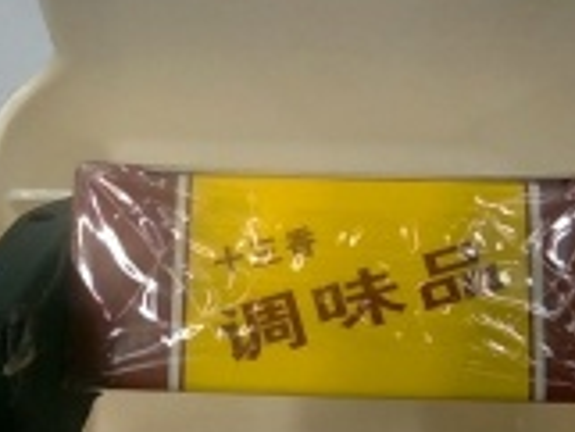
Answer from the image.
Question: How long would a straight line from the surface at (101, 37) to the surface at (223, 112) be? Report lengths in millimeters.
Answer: 39

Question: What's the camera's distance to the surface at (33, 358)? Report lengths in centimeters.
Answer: 7.2

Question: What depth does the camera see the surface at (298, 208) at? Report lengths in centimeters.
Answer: 7.7

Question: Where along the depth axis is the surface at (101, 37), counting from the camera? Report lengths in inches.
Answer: 6.0

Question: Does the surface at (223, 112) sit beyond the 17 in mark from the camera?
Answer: No

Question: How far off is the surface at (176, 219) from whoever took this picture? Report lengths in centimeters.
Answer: 7.7

